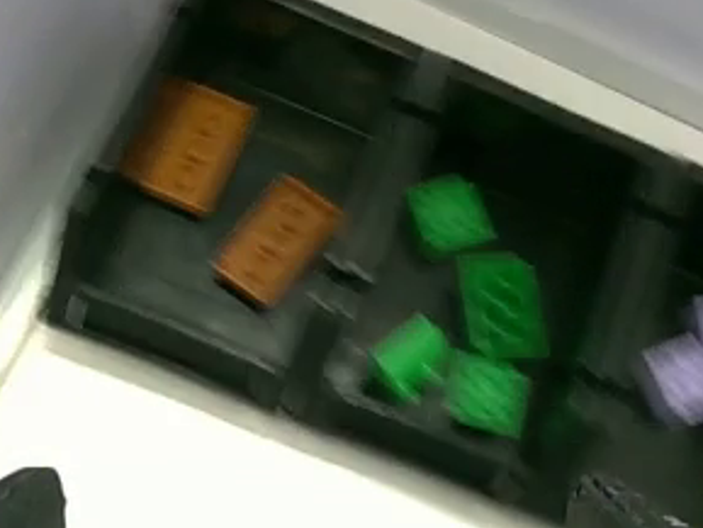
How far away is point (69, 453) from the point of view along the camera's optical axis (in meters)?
0.441

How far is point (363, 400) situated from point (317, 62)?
0.170 m

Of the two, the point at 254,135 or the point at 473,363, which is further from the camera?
the point at 254,135

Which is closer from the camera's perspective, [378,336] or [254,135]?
[378,336]

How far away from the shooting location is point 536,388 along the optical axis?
0.459 m

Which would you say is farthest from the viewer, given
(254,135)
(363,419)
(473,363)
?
(254,135)

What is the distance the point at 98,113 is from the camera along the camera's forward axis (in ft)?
1.734

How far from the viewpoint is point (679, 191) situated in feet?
1.517

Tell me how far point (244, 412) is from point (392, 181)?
0.133 m

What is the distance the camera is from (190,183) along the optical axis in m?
0.486

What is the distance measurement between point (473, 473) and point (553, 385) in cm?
5.6

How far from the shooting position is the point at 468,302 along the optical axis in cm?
47.9

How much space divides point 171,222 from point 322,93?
0.102 metres

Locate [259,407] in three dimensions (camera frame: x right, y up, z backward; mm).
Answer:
(-45, -71, -464)

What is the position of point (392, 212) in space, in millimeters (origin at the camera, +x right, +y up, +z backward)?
(18, 22, -428)

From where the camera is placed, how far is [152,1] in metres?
0.561

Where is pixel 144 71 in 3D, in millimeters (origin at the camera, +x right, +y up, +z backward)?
(-92, 84, -435)

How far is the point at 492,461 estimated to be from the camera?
0.423 m

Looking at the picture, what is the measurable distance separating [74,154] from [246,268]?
4.77 inches

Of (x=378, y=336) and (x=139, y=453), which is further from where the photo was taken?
(x=378, y=336)

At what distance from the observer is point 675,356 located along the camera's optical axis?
1.572 feet

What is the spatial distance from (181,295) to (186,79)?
0.116 m

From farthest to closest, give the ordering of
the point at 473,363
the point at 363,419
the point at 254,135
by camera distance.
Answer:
1. the point at 254,135
2. the point at 473,363
3. the point at 363,419
